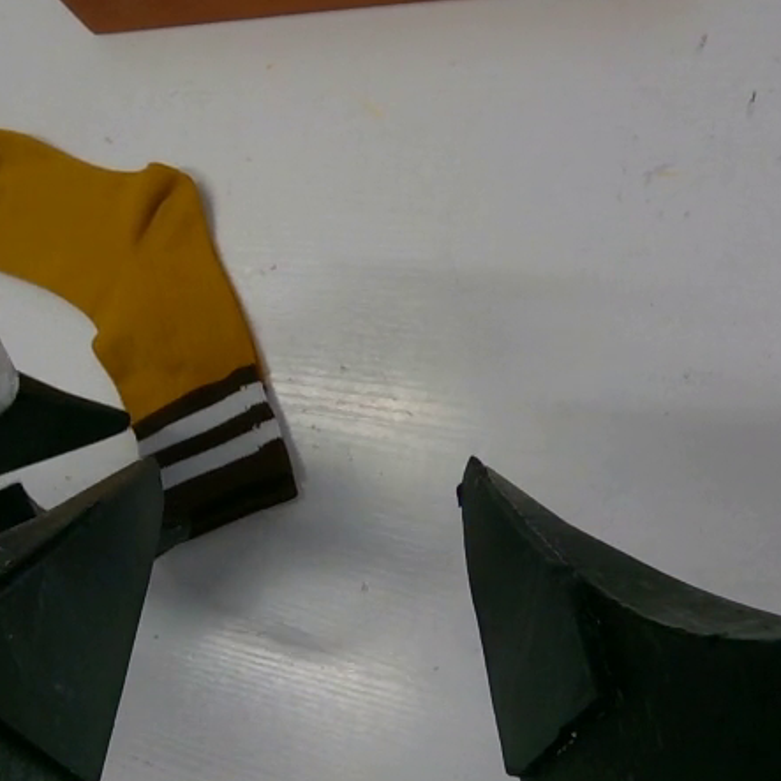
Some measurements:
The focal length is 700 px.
Query: Which side edge, right or left, could the striped cuff reach with the shorter sideways trip? Format: JSON
Result: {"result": "left"}
Query: Nudging the striped cuff sideways with fingers on its left side in the camera's view: toward the gripper or away from the gripper? Format: JSON
Result: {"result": "toward the gripper"}
Query: If the picture were flipped upside down, would the sock at (117, 240) be below the striped cuff? Format: JSON
Result: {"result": "yes"}
